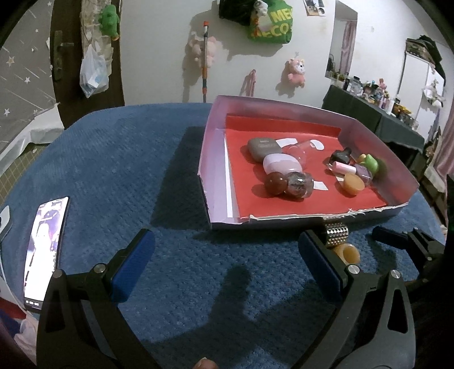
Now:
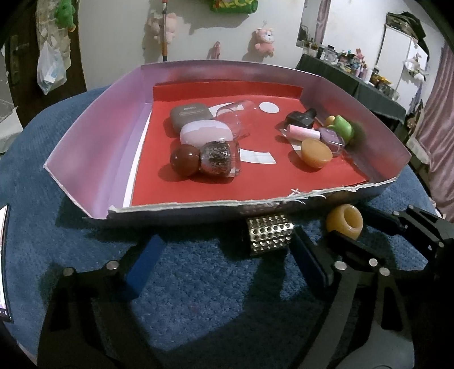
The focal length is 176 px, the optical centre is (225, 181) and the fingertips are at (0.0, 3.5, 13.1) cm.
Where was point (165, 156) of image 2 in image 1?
[252, 178]
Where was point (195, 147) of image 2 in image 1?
[282, 174]
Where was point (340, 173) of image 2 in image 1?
[368, 199]
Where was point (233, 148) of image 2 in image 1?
[308, 177]
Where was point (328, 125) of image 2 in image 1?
[360, 162]
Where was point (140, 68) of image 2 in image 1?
[217, 99]
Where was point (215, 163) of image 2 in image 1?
[298, 187]
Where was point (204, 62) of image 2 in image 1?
[268, 101]
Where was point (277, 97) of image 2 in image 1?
[322, 136]
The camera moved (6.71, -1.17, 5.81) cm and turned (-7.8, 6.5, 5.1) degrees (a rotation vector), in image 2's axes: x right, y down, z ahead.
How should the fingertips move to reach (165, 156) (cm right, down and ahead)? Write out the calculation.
Match in image 1: (252, 178)
Lens distortion: small
Without the rotation = (252, 178) rotated by (7.8, -6.5, -5.1) degrees = (231, 152)
Disparity in x = 231 − 165 = 66 px
Pixels from centre = 231 − 225 = 6 px
Depth = (focal length × move right − pixels from centre × move ahead) / disparity = (176 × 6.71 − 6 × 5.81) / 66 = (1180.96 − 34.86) / 66 = 1146.1 / 66 = 17.4 cm
Right of the camera ≈ -6.2 cm
Down from the camera ≈ -2.6 cm
From the fingertips = (right, down, depth) − fingertips = (-6.2, -2.6, 17.4) − (0.0, 3.5, 13.1) = (-6.2, -6.1, 4.3) cm
Between the fingers? no
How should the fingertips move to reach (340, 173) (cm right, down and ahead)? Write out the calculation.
Match in image 1: (368, 199)
Lens distortion: too large to triangulate
Depth by eye ≈ 17.3 cm
Right of the camera ≈ 13.5 cm
Down from the camera ≈ -0.9 cm
From the fingertips = (right, down, depth) − fingertips = (13.5, -0.9, 17.3) − (0.0, 3.5, 13.1) = (13.5, -4.4, 4.2) cm
Between the fingers? no
